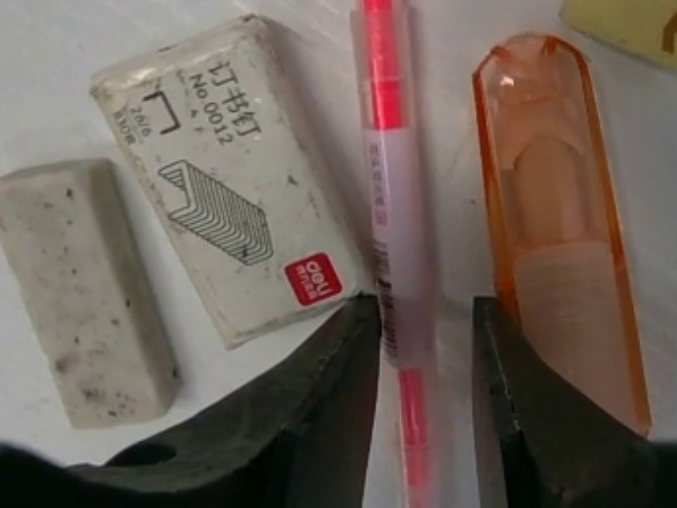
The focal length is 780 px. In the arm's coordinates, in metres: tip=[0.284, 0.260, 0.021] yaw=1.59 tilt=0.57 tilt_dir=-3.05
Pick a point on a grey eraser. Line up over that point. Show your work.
Grey eraser: at (61, 219)
Going straight down, the gripper lands at: (422, 310)
Offset right in the picture: about -0.066 m
Offset up in the picture: about 0.019 m
Picture right, in the arm's axes = (cos(yaw), sin(yaw)) = (cos(1.59), sin(1.59)) = (-0.019, 1.000)
Picture up, in the arm's axes = (-sin(yaw), cos(yaw)) = (-1.000, -0.019)
Move = offset right * picture right + offset up * picture up = -0.066 * (-0.019, 1.000) + 0.019 * (-1.000, -0.019) = (-0.018, -0.066) m
Target = tip + move = (0.284, 0.260) + (-0.018, -0.066) = (0.266, 0.194) m
Length of the move = sqrt((-0.018)^2 + (-0.066)^2) = 0.068 m
Lined up already (within 0.02 m)? 0.068 >= 0.02, so no
